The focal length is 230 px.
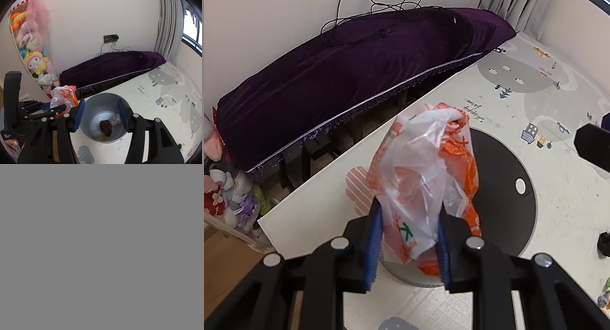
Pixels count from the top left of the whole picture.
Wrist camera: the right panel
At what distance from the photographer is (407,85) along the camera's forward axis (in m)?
0.75

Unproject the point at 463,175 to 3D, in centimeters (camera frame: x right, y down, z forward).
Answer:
(3.0, 0.6, 12.0)

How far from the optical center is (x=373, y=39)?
2.062 feet

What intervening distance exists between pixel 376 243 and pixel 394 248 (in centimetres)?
1.4

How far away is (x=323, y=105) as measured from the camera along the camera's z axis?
1.843 feet

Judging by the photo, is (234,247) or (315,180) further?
(234,247)

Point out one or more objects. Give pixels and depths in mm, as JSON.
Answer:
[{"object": "purple velvet cover", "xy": [350, 81], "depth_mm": 583}, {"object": "patterned mat", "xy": [573, 199], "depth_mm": 598}]

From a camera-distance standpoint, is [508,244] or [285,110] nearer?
[508,244]

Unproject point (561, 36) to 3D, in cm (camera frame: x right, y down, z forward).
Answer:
(103.4, -82.7, 105.8)

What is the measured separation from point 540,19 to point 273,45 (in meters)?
1.50

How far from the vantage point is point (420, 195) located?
88 mm

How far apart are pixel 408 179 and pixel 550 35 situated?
164.8cm

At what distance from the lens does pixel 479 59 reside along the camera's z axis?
975 mm

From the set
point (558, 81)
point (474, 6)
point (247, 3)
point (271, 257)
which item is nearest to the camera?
point (271, 257)

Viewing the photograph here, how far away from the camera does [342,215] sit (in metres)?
0.51

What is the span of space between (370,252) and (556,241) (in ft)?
2.19

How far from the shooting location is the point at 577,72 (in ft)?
3.45

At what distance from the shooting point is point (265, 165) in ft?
1.70
